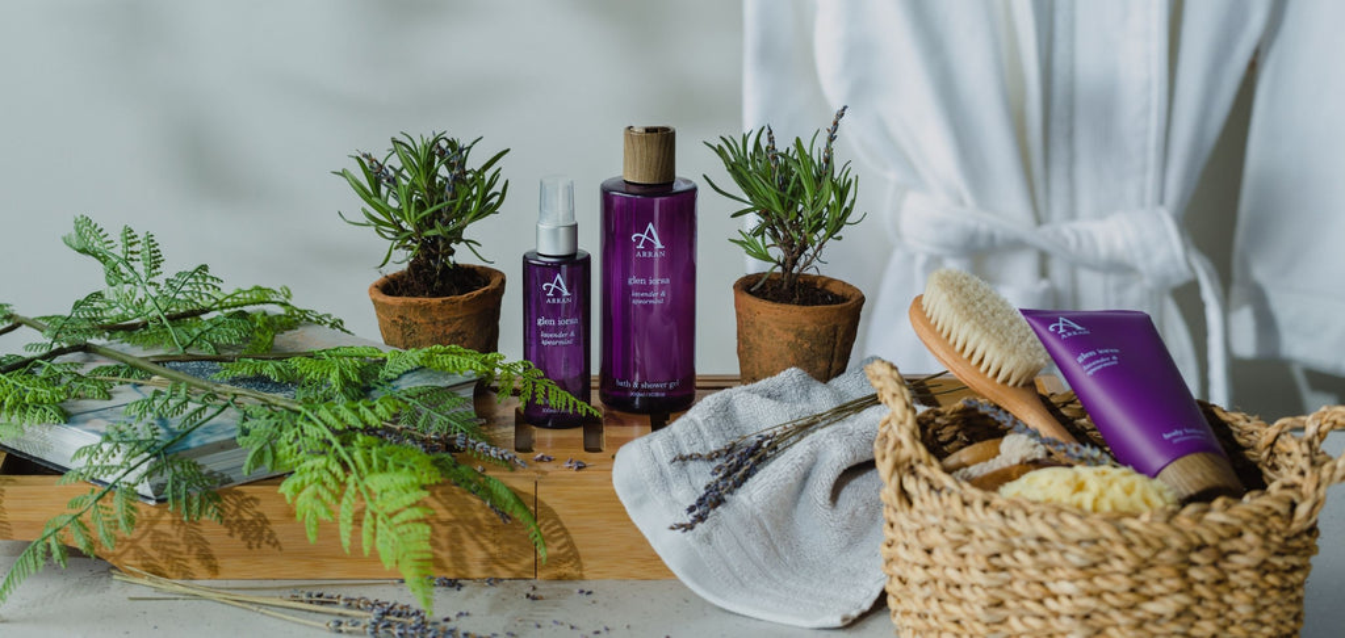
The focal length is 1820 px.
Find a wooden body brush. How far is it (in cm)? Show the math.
Location: (985, 345)
Opposite edges: (929, 280), (1069, 443)
Size in pixels = √((1069 − 929)² + (443 − 280)²) = 215 px
Actual size ≈ 13.7 cm
Distance from the camera = focal length × actual size ÷ size in pixels = 1820 × 13.7 ÷ 215 = 116.0 cm
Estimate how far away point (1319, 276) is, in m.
1.67
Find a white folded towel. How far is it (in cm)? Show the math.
Location: (774, 512)
Opposite edges: (631, 443), (881, 558)
Size in pixels = √((881 − 631)² + (558 − 443)²) = 275 px
Actual size ≈ 18.2 cm
Distance from the camera = focal length × actual size ÷ size in pixels = 1820 × 18.2 ÷ 275 = 120.5 cm
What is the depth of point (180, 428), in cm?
117.2
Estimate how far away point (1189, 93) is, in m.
1.63
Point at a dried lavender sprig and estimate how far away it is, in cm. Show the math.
Location: (757, 457)
Opposite edges: (670, 527), (875, 395)
Size in pixels = √((875 − 670)² + (527 − 395)²) = 244 px
Actual size ≈ 16.4 cm
Distance from the camera = focal length × actual size ÷ size in pixels = 1820 × 16.4 ÷ 244 = 122.3 cm
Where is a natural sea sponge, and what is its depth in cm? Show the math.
Location: (1093, 489)
Opposite edges: (1001, 485), (1176, 495)
Size in pixels = √((1176 − 1001)² + (495 − 485)²) = 175 px
Actual size ≈ 9.9 cm
Distance from the camera = focal length × actual size ÷ size in pixels = 1820 × 9.9 ÷ 175 = 103.0 cm
